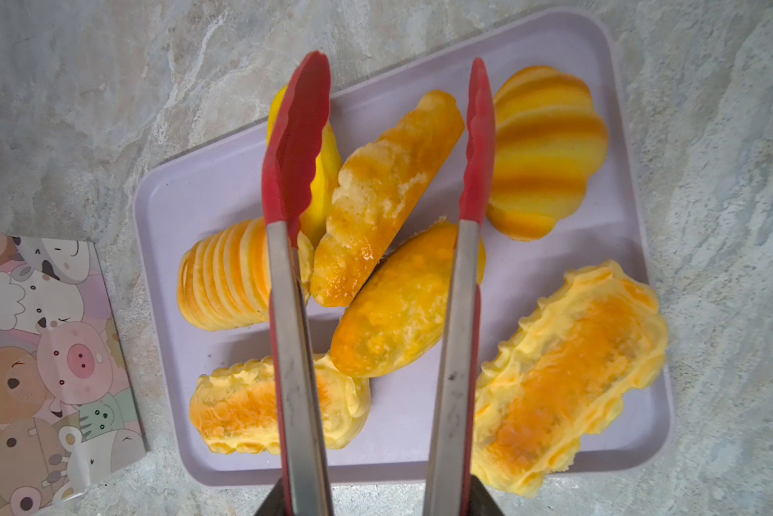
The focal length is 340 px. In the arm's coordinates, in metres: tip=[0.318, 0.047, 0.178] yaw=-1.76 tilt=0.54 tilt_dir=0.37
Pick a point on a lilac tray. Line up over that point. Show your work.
Lilac tray: pixel (203, 195)
Going straight down, the gripper lands at: (439, 371)
Offset right in the picture ≈ -0.204 m
Offset up in the picture ≈ 0.135 m
Picture right, in the arm's axes = (cos(yaw), sin(yaw)) = (cos(-1.76), sin(-1.76)) = (-0.188, -0.982)
Picture up, in the arm's axes = (-sin(yaw), cos(yaw)) = (0.982, -0.188)
Move = offset right × picture right + offset up × picture up = -0.204 × (-0.188, -0.982) + 0.135 × (0.982, -0.188) = (0.171, 0.175) m
Goal = tip + move = (0.318, 0.047) + (0.171, 0.175) = (0.489, 0.222) m
Length of the move = √(0.171² + 0.175²) = 0.245 m
Lined up before the move (within 0.02 m)? 0.245 ≥ 0.02, so no
